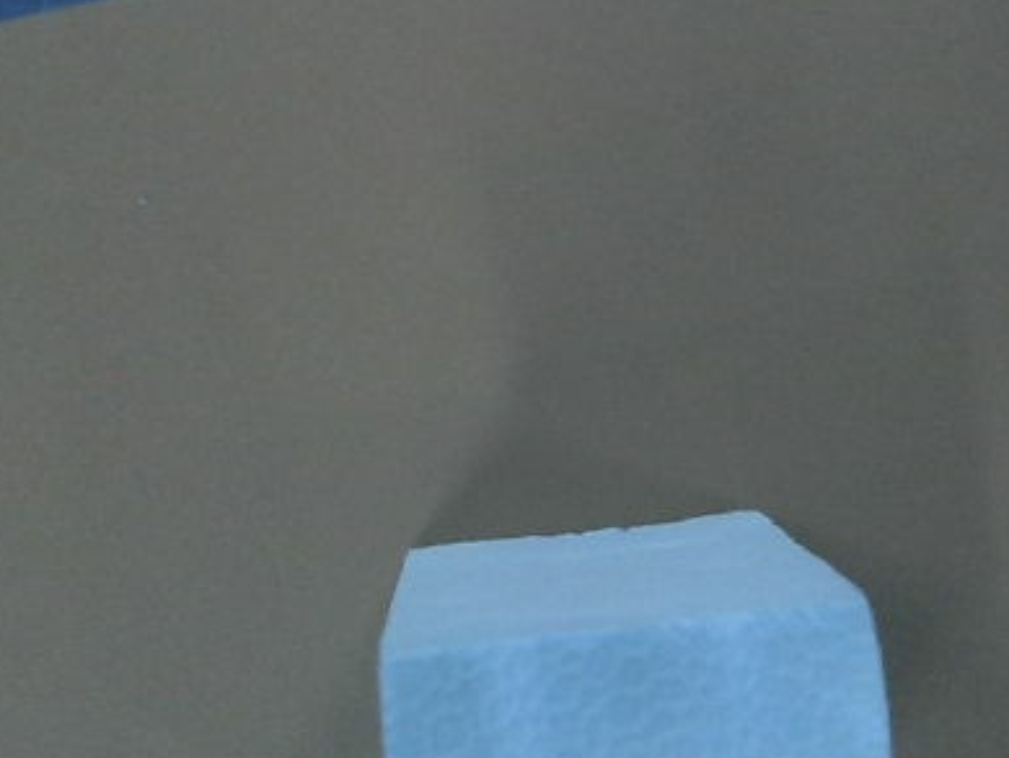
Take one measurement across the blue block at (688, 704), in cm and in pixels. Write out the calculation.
Actual span: about 6.0 cm
Edge pixels: (381, 704), (888, 704)
Span in the image = 888 - 381 = 507 px
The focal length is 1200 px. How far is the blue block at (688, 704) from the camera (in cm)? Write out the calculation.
Depth = focal length * actual span / span in the image = 1200 * 6.0 / 507 = 14.2 cm
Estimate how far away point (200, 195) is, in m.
0.199
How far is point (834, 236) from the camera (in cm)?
21.0
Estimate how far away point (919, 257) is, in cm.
21.1
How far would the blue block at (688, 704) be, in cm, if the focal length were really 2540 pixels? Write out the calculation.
Depth = focal length * actual span / span in the image = 2540 * 6.0 / 507 = 30.1 cm
